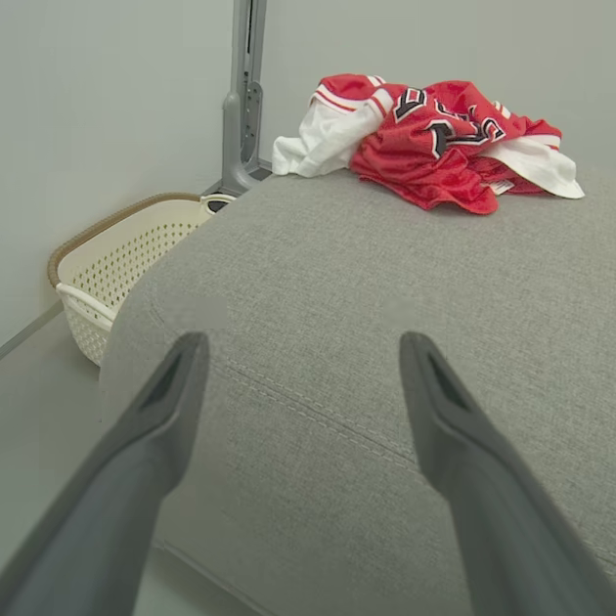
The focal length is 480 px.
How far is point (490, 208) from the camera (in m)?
0.39
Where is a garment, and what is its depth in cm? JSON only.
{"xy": [435, 141], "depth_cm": 36.7}
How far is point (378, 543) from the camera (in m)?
0.26
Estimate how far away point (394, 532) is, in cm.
25.7
